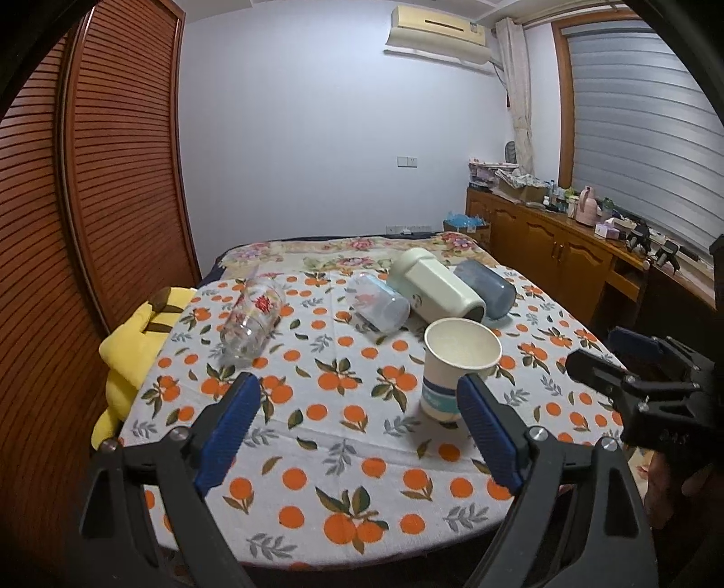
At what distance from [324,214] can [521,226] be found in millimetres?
1527

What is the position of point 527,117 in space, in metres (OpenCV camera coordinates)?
(1.380, -1.507, 1.604)

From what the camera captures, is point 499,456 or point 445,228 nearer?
point 499,456

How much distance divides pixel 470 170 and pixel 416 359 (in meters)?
2.415

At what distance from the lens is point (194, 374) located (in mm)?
289

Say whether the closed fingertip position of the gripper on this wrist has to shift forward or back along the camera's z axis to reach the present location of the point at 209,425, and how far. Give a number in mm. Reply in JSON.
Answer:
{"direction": "back", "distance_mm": 58}

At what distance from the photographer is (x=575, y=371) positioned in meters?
0.128

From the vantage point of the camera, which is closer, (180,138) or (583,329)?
(583,329)

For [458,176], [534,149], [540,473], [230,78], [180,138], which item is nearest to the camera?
[540,473]

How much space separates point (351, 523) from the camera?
16.0 cm

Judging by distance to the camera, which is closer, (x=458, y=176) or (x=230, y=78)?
(x=230, y=78)

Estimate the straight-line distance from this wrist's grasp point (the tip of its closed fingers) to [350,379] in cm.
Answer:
17.6

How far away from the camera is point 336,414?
25.6 centimetres

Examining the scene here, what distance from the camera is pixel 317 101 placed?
1.709 metres

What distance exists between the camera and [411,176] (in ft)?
7.054

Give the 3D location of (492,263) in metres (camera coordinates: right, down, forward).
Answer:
(0.640, -0.180, 1.226)

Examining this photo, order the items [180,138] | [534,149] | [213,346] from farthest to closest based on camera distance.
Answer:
[534,149] → [180,138] → [213,346]

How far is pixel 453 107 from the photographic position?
1864mm

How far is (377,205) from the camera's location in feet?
7.328

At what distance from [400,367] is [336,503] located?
17.6 cm

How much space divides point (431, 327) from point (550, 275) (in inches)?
64.59

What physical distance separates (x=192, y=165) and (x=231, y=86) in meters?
0.715

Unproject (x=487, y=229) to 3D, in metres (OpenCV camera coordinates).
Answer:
(1.004, -0.563, 1.971)

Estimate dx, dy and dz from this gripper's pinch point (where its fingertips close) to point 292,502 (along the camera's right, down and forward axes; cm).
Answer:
(-5.3, 12.6, 4.3)

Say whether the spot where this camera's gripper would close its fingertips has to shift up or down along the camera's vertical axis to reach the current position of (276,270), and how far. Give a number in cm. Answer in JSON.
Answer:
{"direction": "up", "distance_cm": 16.7}

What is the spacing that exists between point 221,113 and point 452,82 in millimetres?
1915

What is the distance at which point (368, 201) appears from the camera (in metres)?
2.206
